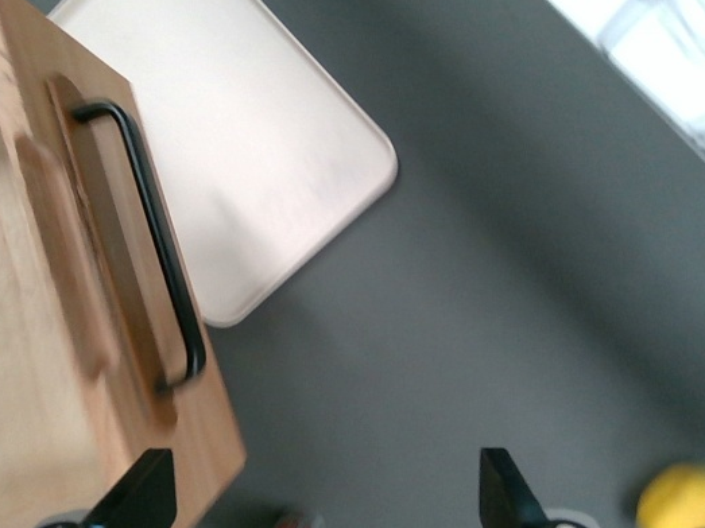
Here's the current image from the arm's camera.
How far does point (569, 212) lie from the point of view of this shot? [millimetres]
Approx. 524 millimetres.

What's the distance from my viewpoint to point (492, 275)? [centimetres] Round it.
Approx. 53 centimetres.

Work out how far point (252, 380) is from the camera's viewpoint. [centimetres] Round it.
Approx. 56 centimetres.

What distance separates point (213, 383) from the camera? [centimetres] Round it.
Approx. 32 centimetres.

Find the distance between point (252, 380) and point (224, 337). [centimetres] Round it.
Approx. 6 centimetres.

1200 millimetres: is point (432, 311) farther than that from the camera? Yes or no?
No.

